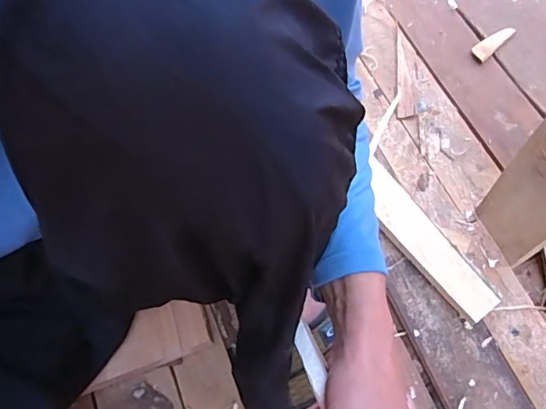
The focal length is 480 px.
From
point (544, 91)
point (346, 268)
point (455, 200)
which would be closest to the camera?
point (346, 268)

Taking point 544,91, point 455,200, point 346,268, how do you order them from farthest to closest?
point 544,91
point 455,200
point 346,268

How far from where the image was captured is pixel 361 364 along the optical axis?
29.3 cm

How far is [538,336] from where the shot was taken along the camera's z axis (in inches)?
22.04

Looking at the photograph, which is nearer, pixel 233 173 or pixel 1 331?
pixel 233 173

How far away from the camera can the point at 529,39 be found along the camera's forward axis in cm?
75.1

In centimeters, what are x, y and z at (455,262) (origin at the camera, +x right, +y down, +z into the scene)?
(22.1, 7.0, 56.2)

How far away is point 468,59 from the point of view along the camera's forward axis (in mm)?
749

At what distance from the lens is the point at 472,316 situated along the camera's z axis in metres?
0.536

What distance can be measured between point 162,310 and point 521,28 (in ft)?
2.352

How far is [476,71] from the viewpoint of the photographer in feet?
2.432

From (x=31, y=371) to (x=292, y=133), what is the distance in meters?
0.372

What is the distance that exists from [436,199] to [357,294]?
37.9 centimetres

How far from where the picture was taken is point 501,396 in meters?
0.530

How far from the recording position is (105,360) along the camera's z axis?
543mm

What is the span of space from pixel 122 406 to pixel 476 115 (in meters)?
0.607

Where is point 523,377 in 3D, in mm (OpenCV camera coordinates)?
(295, 203, 543)

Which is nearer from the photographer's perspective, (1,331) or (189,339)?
(1,331)

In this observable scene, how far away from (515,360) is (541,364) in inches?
1.27

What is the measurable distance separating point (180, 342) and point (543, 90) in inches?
25.48

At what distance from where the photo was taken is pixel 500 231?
0.586 metres

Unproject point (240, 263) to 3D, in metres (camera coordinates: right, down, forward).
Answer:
(-0.013, 0.025, 0.211)

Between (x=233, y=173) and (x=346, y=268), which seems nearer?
(x=233, y=173)
